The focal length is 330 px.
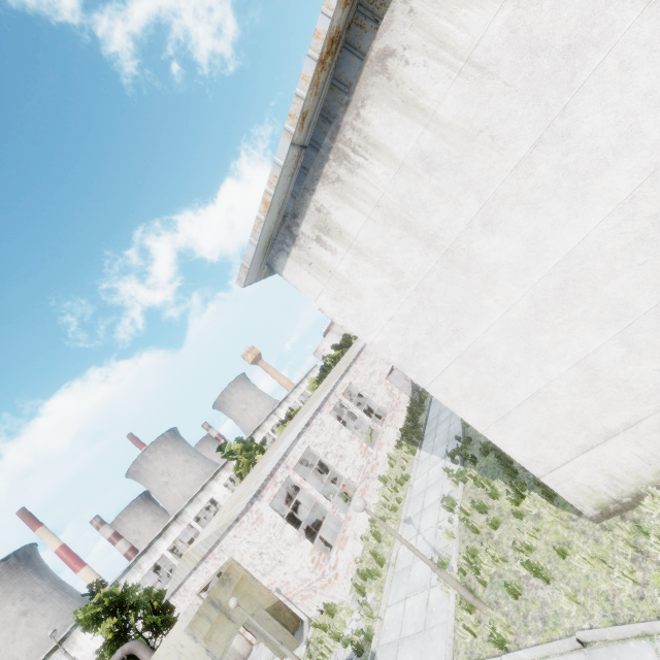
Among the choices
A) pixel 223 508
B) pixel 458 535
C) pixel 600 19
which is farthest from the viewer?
pixel 223 508

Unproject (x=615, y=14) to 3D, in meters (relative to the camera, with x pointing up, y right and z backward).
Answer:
(3.59, 3.25, -3.76)

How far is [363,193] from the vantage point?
18.1 ft

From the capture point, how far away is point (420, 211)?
5293 millimetres

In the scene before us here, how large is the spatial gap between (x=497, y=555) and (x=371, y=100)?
9.30m

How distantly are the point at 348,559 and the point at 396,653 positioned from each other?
17.2 feet

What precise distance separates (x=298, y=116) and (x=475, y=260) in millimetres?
3487

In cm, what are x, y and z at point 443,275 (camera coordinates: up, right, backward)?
(90, 190, -551)

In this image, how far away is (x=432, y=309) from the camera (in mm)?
5797

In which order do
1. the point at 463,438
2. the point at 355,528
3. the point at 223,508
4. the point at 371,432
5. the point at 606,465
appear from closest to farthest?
the point at 606,465, the point at 463,438, the point at 355,528, the point at 223,508, the point at 371,432

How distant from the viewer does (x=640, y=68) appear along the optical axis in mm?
3830

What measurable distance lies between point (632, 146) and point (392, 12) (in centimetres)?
359

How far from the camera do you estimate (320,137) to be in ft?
17.9

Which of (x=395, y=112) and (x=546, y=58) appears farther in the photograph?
(x=395, y=112)

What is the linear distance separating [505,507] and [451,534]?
5.47ft

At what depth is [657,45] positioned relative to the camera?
12.2 ft

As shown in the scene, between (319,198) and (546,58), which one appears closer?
(546,58)

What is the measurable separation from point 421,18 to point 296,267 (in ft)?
13.4

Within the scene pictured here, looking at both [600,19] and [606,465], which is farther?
[606,465]

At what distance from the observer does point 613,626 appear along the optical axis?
4859mm

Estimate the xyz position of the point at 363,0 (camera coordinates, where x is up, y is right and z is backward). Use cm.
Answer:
(457, 47, -458)

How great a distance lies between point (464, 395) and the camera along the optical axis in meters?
6.16

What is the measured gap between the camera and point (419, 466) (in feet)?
47.9
